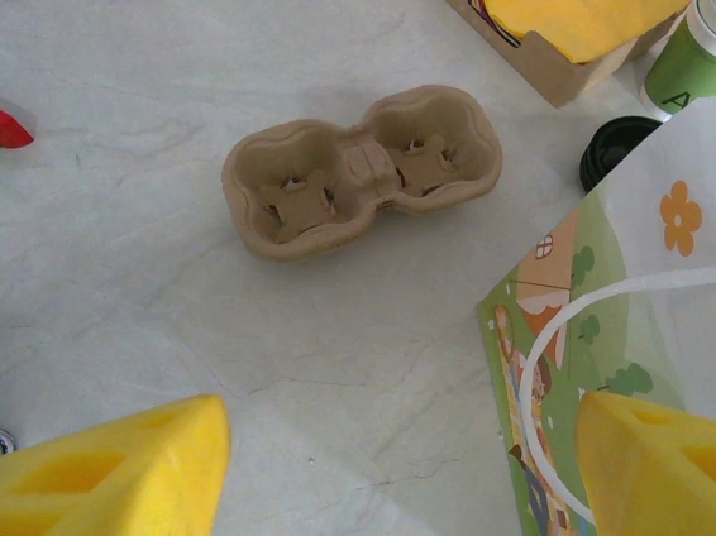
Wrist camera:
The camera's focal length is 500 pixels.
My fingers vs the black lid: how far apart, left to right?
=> 200 mm right
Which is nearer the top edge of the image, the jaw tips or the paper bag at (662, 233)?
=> the paper bag at (662, 233)
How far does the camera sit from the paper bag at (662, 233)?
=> roughly 178 mm
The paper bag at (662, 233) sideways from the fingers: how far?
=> 95 mm right
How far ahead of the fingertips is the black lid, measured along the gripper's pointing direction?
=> roughly 369 mm
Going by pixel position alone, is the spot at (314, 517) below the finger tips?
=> yes
